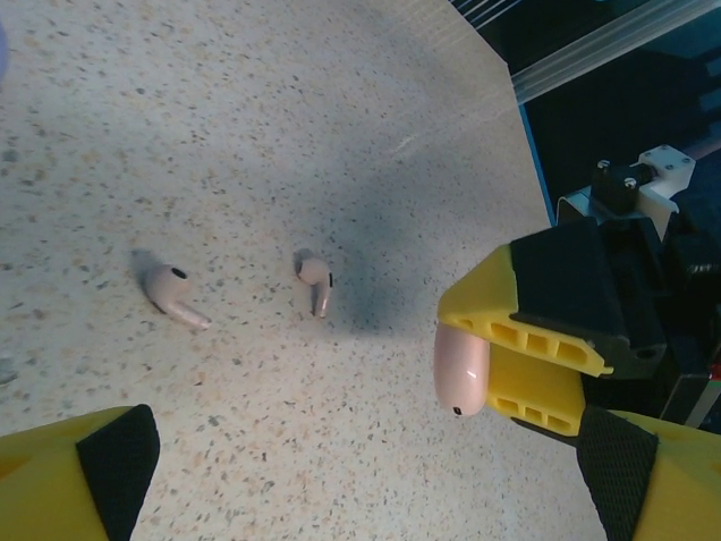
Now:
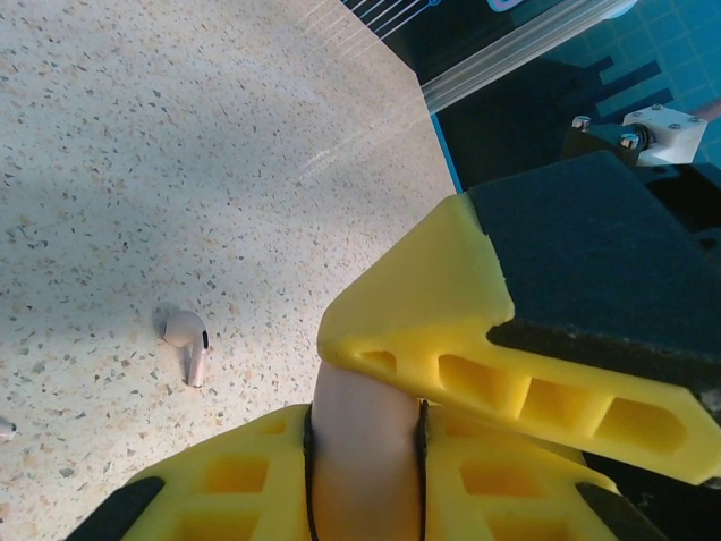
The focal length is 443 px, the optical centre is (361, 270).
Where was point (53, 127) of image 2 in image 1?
[228, 103]
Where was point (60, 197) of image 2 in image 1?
[232, 158]
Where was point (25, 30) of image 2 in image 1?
[212, 26]
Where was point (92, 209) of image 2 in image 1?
[252, 168]
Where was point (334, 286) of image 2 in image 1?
[426, 255]
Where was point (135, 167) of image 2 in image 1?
[280, 137]
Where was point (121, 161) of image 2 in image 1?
[271, 132]
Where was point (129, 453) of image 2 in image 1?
[275, 358]
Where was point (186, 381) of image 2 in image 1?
[313, 312]
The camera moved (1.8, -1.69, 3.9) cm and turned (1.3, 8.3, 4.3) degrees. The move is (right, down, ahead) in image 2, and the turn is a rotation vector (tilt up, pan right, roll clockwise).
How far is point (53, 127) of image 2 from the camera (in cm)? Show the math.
Same point in image 1: (228, 103)
Lens distortion: small
Without the rotation = (228, 103) rotated by (-1.3, -8.3, -4.3) degrees = (143, 118)
Shift in x = 143 - 53 = 90 px
Pixels from centre = 143 - 361 = -218 px
Depth = (focal length × move right - pixels from centre × move ahead) / shift = (443 × 1.8 - (-218) × 3.9) / 90 = (797.4 - (-850.2)) / 90 = 1647.6 / 90 = 18.3 cm
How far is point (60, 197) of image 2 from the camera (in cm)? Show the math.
Same point in image 1: (232, 158)
Lens distortion: small
Without the rotation = (232, 158) rotated by (-1.3, -8.3, -4.3) degrees = (151, 176)
Shift in x = 151 - 60 = 91 px
Pixels from centre = 151 - 361 = -210 px
Depth = (focal length × move right - pixels from centre × move ahead) / shift = (443 × 1.8 - (-210) × 3.9) / 91 = (797.4 - (-819)) / 91 = 1616.4 / 91 = 17.8 cm
